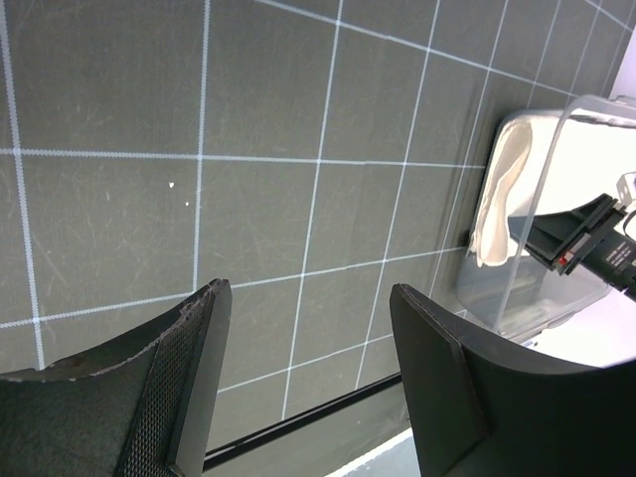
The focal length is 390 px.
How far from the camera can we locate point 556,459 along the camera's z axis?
2.11 inches

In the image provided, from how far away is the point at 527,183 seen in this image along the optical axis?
1.481ft

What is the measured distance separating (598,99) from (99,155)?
1.554 feet

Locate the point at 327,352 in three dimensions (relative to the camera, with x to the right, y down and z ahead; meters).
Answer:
(0.009, 0.124, 0.435)

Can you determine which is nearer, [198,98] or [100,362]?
[100,362]

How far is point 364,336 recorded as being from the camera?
465 millimetres

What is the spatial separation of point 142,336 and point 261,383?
327mm

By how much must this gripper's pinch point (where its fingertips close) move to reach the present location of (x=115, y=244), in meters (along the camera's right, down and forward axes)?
(-0.135, -0.015, 0.114)

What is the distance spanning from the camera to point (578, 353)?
78.0 centimetres

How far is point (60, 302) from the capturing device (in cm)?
25.5

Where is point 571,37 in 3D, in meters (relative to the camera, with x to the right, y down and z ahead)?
(0.327, -0.263, 0.499)

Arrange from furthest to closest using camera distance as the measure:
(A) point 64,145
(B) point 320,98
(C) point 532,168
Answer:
1. (C) point 532,168
2. (B) point 320,98
3. (A) point 64,145

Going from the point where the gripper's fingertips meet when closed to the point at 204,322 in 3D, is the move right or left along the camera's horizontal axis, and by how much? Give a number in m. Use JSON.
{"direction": "left", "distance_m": 0.030}

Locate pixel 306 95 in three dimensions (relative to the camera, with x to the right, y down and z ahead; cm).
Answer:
(-1.0, -11.4, 30.8)

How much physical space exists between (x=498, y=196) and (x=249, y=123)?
1.058 ft

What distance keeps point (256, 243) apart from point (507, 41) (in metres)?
0.356

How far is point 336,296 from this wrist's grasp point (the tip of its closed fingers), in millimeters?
266

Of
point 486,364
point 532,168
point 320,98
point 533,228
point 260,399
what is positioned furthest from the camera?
point 533,228

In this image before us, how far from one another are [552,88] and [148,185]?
20.50 inches

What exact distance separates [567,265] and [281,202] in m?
0.377

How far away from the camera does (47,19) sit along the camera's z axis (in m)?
0.203

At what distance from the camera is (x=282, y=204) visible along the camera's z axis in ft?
1.084

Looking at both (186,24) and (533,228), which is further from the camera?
(533,228)

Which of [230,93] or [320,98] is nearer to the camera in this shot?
[230,93]

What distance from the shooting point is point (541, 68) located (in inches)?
19.02

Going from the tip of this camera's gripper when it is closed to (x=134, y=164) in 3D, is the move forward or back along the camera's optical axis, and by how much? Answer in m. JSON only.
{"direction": "forward", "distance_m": 0.103}

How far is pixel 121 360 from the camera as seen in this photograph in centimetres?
7.3
